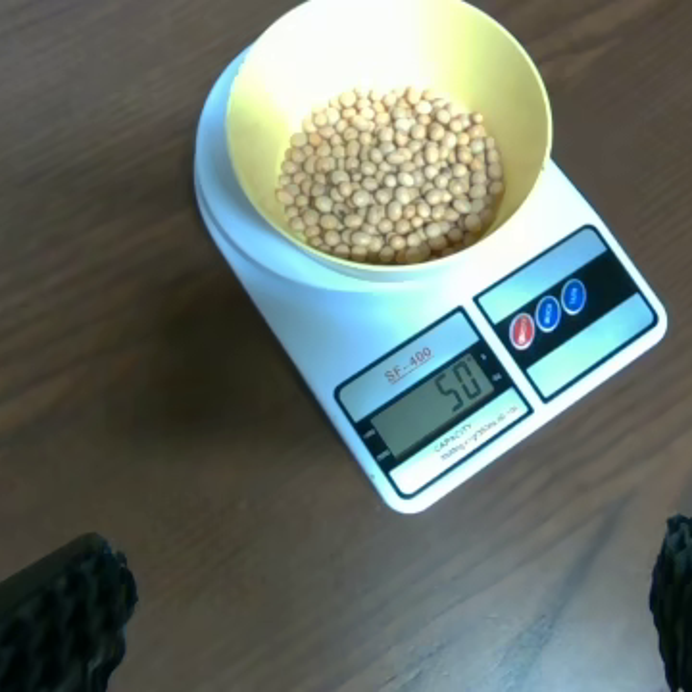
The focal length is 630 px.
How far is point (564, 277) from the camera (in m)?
0.281
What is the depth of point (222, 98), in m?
0.284
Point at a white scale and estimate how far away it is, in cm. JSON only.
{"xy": [446, 358], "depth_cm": 27.0}
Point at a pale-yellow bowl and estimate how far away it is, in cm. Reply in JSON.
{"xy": [343, 45], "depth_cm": 25.9}
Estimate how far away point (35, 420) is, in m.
0.279
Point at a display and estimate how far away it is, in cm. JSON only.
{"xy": [441, 400], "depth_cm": 26.6}
